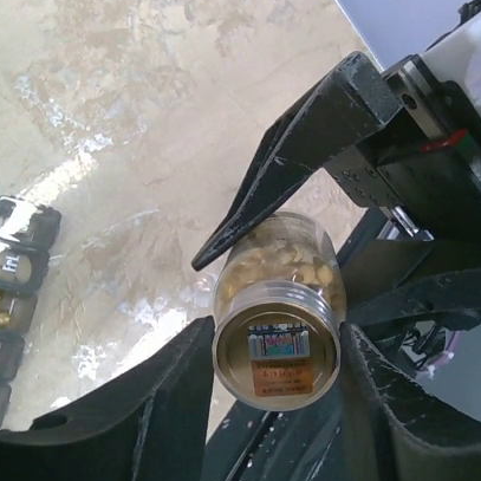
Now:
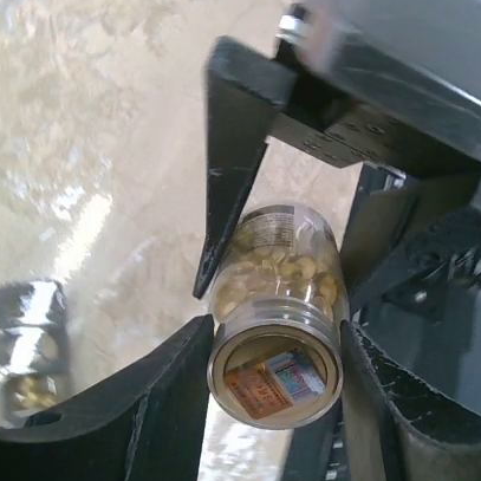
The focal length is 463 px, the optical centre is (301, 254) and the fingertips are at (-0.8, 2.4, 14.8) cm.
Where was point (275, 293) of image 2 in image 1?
[291, 280]
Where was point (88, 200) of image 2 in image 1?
[112, 152]
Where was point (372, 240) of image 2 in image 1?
[373, 275]
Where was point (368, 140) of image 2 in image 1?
[415, 187]
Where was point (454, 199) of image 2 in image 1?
[473, 260]
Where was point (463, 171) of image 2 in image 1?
out of view
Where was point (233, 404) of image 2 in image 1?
[235, 382]
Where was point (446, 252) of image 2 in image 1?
[441, 305]
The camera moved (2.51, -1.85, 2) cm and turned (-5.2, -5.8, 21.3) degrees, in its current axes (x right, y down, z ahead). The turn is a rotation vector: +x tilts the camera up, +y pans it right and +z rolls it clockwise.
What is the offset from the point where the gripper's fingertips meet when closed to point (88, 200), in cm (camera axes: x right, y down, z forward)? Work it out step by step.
Match in image 1: (112, 152)
Lens distortion: small
With the camera's turn undone = (112, 152) rotated by (5.2, 5.8, -21.3) degrees = (130, 179)
Parallax in x = 130 − 88 = 42 px
Pixels from centre = 130 − 301 = -171 px
Depth = (focal length × move right − pixels from centre × move ahead) / parallax = (463 × 2.51 − (-171) × 2) / 42 = (1162.13 − (-342)) / 42 = 1504.13 / 42 = 35.8 cm
Right of the camera ≈ -16.7 cm
Down from the camera ≈ -4.2 cm
From the fingertips = (right, down, depth) − fingertips = (-16.7, -4.2, 35.8) − (-0.8, 2.4, 14.8) = (-15.9, -6.6, 21.0) cm
Between the fingers? no
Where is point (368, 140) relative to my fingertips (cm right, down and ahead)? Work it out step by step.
Match in image 1: (415, 187)
Lens distortion: small
With the camera's turn undone = (415, 187) rotated by (5.2, 5.8, -21.3) degrees = (426, 94)
Parallax in x = 426 − 368 = 58 px
Pixels from centre = 426 − 301 = 125 px
Depth = (focal length × move right − pixels from centre × move ahead) / parallax = (463 × 2.51 − 125 × 2) / 58 = (1162.13 − 250) / 58 = 912.13 / 58 = 15.7 cm
Right of the camera = (x − centre x) × depth / focal length = (368 − 301) × 15.7 / 463 = 2.3 cm
Down from the camera = (y − centre y) × depth / focal length = (140 − 254) × 15.7 / 463 = -3.9 cm
From the fingertips = (right, down, depth) − fingertips = (2.3, -3.9, 15.7) − (-0.8, 2.4, 14.8) = (3.1, -6.3, 0.9) cm
Between the fingers? no
